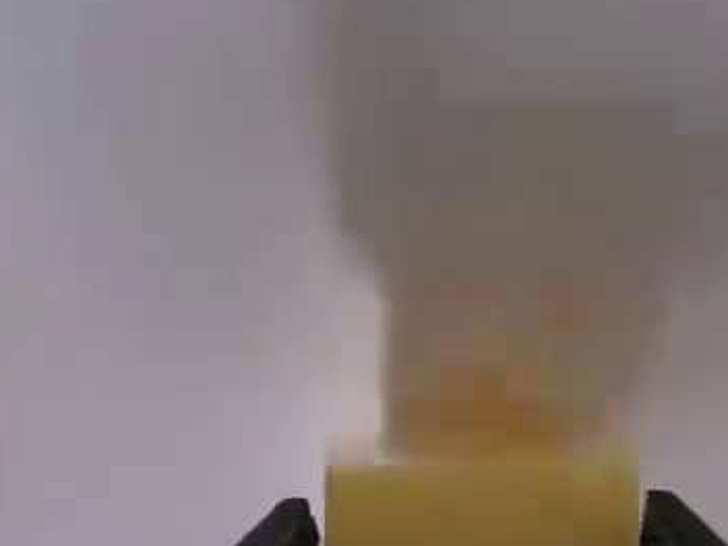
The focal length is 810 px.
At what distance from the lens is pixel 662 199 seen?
0.091 metres

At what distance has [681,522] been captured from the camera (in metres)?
0.080

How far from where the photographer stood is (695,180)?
0.088 m

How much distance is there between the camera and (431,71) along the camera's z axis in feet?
0.275

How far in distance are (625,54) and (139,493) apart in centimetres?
11.1

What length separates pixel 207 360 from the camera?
12.0 cm

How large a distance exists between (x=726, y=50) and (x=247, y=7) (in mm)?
48

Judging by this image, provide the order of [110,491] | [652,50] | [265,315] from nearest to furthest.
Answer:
[652,50], [265,315], [110,491]

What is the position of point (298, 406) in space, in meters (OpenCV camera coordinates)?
(-0.009, 0.020, 0.125)

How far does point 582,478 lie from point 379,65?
1.96 inches

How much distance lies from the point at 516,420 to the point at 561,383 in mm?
11

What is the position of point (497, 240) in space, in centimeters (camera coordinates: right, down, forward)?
(1.6, -0.4, 9.8)

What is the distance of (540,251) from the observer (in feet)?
0.323

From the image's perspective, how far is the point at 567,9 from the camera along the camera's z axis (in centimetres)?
7.7

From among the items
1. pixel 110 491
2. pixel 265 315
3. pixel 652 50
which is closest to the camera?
pixel 652 50

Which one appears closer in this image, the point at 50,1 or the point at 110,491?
the point at 50,1

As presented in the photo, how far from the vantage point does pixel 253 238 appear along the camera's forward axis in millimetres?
103

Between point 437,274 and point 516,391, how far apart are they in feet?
0.084

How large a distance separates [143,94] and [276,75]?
0.015 meters

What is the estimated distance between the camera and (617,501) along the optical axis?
87 mm

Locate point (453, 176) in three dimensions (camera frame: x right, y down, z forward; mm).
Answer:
(10, -11, 93)

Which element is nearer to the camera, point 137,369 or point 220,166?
point 220,166

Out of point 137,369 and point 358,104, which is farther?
point 137,369
